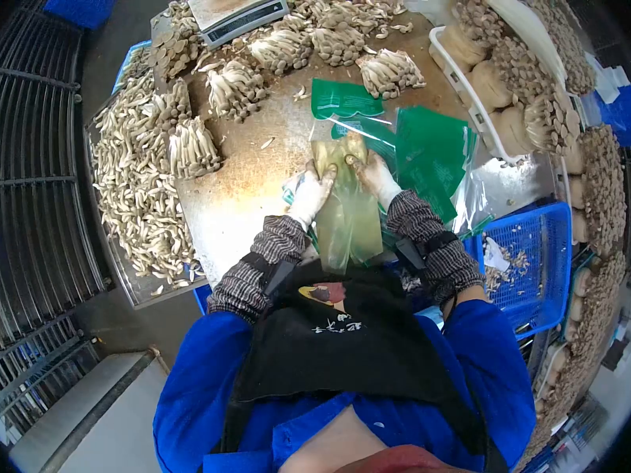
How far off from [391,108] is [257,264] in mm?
515

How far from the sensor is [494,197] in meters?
0.570

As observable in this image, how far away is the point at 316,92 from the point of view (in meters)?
0.550

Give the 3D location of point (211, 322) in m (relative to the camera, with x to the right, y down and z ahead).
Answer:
(-0.159, 0.132, 0.330)

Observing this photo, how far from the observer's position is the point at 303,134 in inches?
22.72

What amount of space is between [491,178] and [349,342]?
65.7cm

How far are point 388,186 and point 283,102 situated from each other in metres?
0.356

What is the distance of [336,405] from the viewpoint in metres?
0.184

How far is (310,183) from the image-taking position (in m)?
0.480

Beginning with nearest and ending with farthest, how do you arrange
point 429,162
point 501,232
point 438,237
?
1. point 438,237
2. point 429,162
3. point 501,232

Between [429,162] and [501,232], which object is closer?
[429,162]

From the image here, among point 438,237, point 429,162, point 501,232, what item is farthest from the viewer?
point 501,232

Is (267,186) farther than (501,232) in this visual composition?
No

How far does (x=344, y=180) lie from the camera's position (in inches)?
20.50

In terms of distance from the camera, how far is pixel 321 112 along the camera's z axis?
1.832 ft

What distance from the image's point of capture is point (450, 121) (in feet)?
1.835

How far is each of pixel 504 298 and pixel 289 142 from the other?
1.139m

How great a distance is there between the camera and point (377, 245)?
1.878ft

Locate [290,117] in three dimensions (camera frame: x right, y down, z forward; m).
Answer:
(-0.062, -0.310, 0.571)

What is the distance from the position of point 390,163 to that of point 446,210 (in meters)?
0.206

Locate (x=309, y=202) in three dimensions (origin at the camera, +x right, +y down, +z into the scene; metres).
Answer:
(-0.012, -0.066, 0.471)

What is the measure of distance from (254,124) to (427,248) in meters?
0.508
